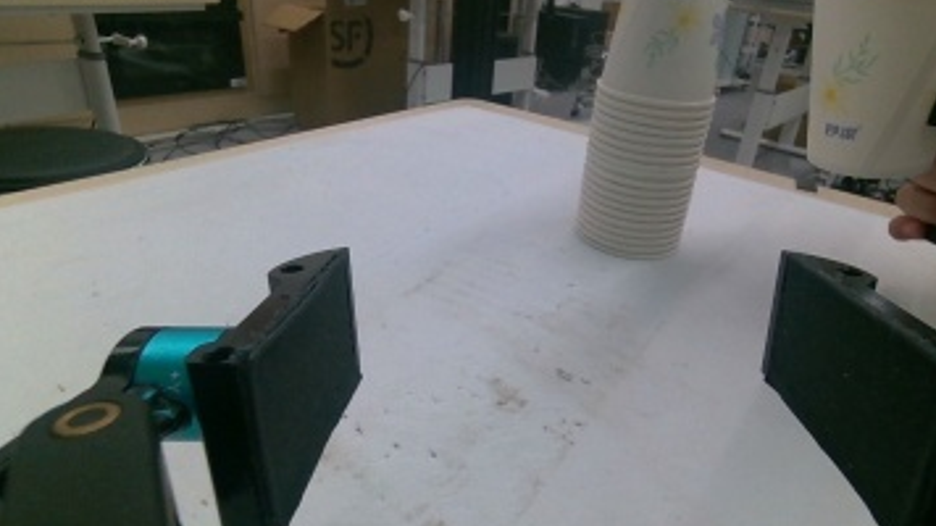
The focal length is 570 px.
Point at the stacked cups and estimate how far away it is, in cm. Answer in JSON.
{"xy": [650, 109], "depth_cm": 32.2}
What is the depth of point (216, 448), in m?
0.067
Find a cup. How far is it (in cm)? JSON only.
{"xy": [895, 64], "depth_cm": 22.7}
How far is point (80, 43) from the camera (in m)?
1.559
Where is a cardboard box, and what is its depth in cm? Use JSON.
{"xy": [348, 46], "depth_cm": 241.8}
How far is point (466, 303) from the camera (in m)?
0.301
